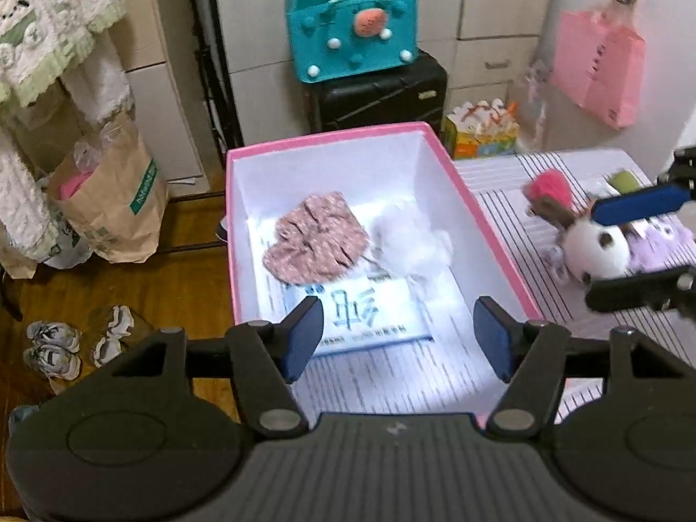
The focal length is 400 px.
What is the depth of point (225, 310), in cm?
103.6
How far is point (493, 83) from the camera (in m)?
1.314
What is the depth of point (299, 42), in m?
0.774
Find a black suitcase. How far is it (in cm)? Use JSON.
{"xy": [406, 92], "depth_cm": 93.4}
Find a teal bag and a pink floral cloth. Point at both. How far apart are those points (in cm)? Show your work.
Teal bag: at (356, 25), depth ≈ 76.4 cm
Pink floral cloth: at (320, 244), depth ≈ 36.6 cm
Gap across the image ≈ 41.9 cm
Depth gap = 76.4 - 36.6 = 39.8 cm
Straight-line distance = √(gap across the image² + depth gap²) = √(41.9² + 39.8²) = 57.8 cm
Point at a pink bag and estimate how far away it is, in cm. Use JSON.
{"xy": [599, 66], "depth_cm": 93.3}
